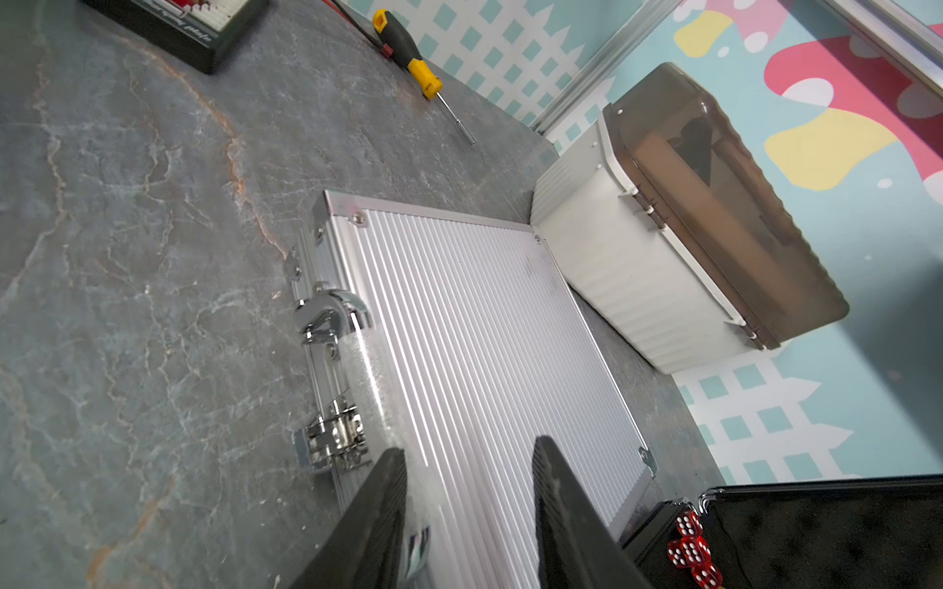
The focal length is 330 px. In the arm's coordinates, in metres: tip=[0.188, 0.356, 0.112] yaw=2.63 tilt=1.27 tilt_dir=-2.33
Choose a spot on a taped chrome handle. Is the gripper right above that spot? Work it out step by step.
Taped chrome handle: at (332, 313)
Spot straight below the gripper: (327, 518)
Gap right in the picture ≈ -0.041 m
Gap up in the picture ≈ 0.056 m
Picture right, in the arm's axes = (cos(yaw), sin(yaw)) = (cos(2.63), sin(2.63)) = (-0.872, 0.490)
Picture up, in the arm's axes = (-sin(yaw), cos(yaw)) = (-0.490, -0.872)
Move = gap right × picture right + gap up × picture up = -0.041 × (-0.872, 0.490) + 0.056 × (-0.490, -0.872) = (0.008, -0.069) m
Goal = tip + move = (0.188, 0.356) + (0.008, -0.069) = (0.196, 0.287) m
Distance to move = √(0.008² + (-0.069)²) = 0.069 m
Lined up (within 0.02 m)? 0.069 ≥ 0.02, so no
